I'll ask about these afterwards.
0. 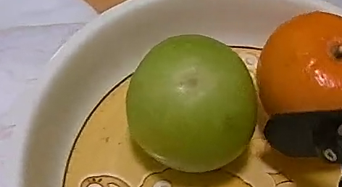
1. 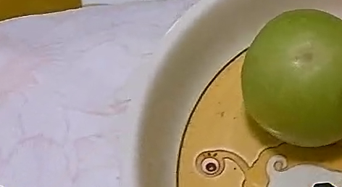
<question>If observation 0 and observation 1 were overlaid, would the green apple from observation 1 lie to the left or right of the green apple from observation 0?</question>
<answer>right</answer>
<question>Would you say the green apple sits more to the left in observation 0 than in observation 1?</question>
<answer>yes</answer>
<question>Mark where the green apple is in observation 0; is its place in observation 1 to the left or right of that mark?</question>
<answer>right</answer>
